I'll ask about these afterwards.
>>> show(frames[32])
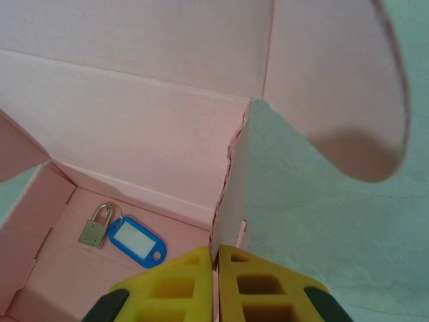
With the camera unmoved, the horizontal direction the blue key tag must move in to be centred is right.
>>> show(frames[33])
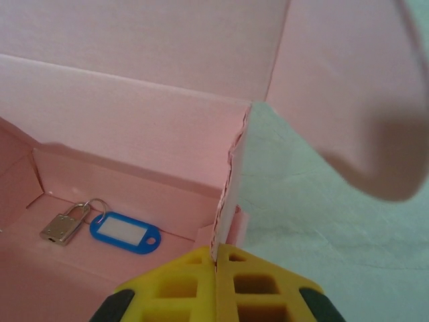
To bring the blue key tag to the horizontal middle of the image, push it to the right.
